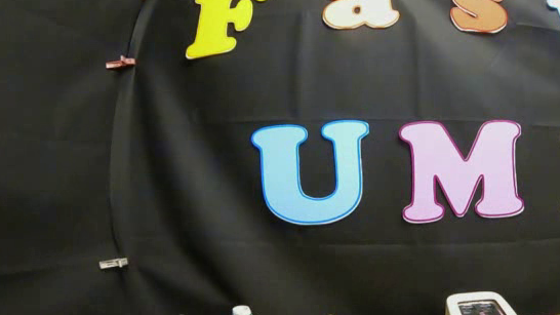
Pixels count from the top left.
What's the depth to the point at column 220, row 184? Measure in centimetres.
Around 98.7 centimetres.
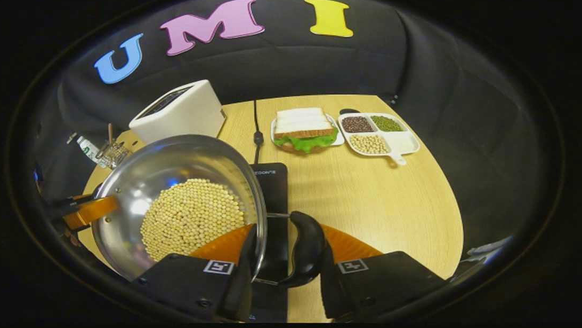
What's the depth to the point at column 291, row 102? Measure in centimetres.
Around 40.4 centimetres.
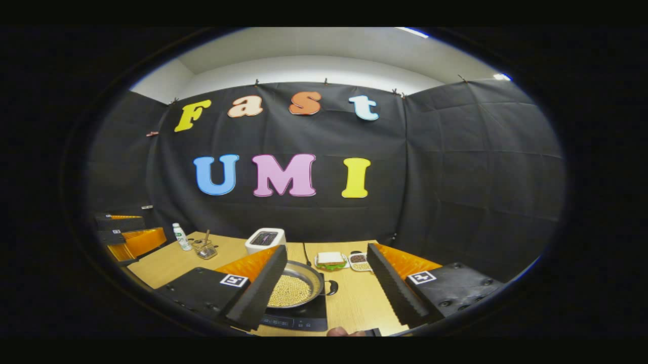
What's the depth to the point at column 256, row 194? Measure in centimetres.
Around 82.5 centimetres.
